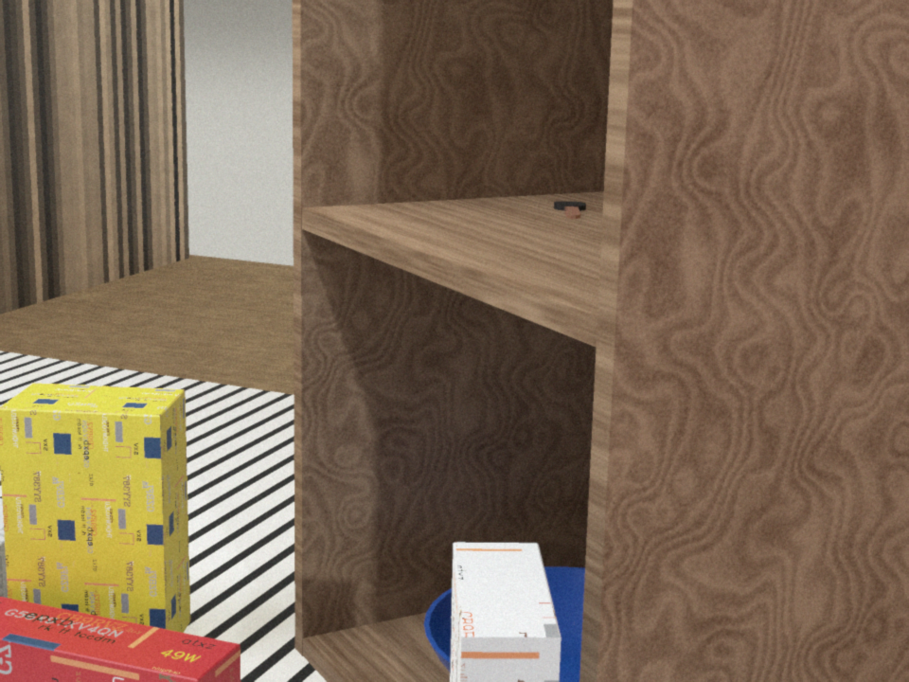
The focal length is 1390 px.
How much distance separates the camera from the point at (612, 617)? I need it in cm. Number only. 56.5
What's the camera depth reading for the key at (570, 208)? I need it in cm. Number only. 80.5
Depth reading at the box at (98, 501)? I need it in cm. Number only. 83.5
If you stretched a string from the key at (570, 208) straight to the box at (98, 501), how long would it be? I need it in cm. Number only. 33.1
